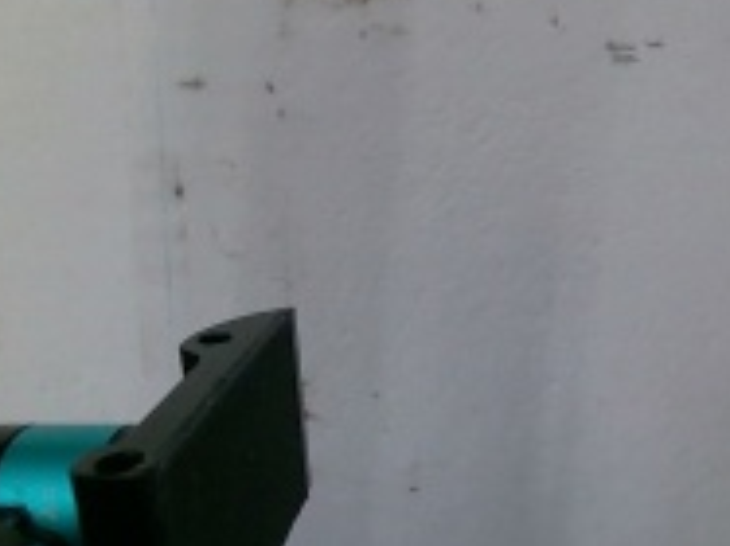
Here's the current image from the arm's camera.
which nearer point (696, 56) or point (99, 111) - Point (696, 56)
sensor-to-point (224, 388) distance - 9 centimetres
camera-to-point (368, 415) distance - 26 centimetres
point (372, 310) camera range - 26 centimetres
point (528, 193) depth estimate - 25 centimetres
